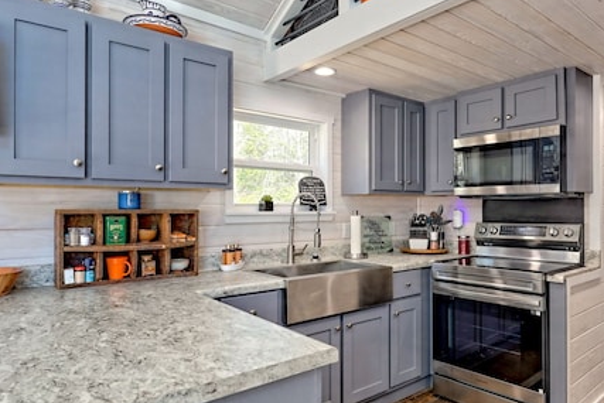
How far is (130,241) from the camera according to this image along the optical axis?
236 centimetres

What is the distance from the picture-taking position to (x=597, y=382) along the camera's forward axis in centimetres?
257

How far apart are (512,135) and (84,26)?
247 cm

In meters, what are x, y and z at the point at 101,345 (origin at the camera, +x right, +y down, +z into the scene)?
(-0.55, 0.40, 1.30)

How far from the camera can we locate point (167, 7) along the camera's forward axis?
2.58 m

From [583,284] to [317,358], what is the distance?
2112 mm

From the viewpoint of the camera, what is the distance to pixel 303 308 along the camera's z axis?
7.63 ft

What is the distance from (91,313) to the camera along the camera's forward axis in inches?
67.0

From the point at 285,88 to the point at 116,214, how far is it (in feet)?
4.53

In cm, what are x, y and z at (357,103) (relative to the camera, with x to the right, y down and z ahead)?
(42, -73, 320)

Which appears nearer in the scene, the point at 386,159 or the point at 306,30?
the point at 306,30

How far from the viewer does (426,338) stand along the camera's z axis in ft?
9.62

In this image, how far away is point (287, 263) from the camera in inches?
115

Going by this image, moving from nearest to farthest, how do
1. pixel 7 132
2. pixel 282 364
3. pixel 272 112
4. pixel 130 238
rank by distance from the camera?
pixel 282 364 < pixel 7 132 < pixel 130 238 < pixel 272 112

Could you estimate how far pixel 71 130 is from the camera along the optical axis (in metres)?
2.05

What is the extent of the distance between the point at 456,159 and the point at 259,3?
5.62 feet

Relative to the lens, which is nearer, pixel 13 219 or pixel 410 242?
pixel 13 219

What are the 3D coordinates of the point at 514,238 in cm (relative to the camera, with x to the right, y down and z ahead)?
(158, 27, 303)

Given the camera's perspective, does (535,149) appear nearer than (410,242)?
Yes

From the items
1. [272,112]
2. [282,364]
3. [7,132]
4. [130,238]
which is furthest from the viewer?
[272,112]

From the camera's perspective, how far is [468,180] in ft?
9.85

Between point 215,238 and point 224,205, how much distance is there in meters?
0.21

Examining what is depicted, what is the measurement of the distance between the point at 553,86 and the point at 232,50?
6.71ft
